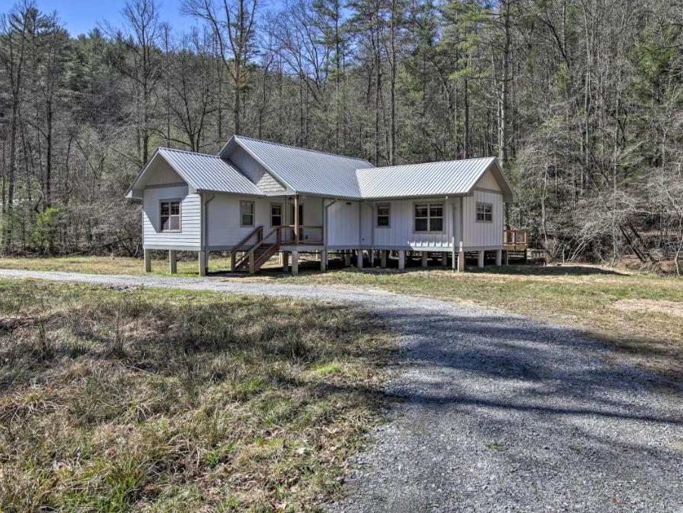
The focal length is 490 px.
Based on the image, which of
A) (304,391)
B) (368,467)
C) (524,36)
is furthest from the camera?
(524,36)

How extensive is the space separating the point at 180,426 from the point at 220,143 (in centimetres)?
2632

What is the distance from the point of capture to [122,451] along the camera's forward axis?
11.2 ft

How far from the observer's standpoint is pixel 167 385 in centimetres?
475

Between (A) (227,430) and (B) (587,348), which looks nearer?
(A) (227,430)

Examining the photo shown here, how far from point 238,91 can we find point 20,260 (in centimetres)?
1284

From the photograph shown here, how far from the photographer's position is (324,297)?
1044cm

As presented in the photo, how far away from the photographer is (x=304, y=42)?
32.3 m

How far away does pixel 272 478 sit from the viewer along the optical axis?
10.3ft

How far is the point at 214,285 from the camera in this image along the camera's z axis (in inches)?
521

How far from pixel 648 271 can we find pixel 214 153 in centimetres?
2358

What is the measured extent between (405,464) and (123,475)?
5.64ft

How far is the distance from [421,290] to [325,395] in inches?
301

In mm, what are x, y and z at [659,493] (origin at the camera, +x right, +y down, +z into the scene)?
(1854, 1378, 2713)

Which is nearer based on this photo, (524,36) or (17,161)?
(524,36)

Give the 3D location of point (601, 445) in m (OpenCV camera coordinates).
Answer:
(1.85, 1.34, 3.34)

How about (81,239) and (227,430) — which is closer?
(227,430)

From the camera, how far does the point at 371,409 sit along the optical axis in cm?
420

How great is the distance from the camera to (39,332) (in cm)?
627

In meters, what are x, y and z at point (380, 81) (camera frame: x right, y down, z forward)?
(2.40, -10.59, 28.88)

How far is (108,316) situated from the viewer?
7.71 meters

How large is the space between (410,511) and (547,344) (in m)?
3.97

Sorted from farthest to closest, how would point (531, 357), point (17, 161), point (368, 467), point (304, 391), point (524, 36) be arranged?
point (17, 161)
point (524, 36)
point (531, 357)
point (304, 391)
point (368, 467)
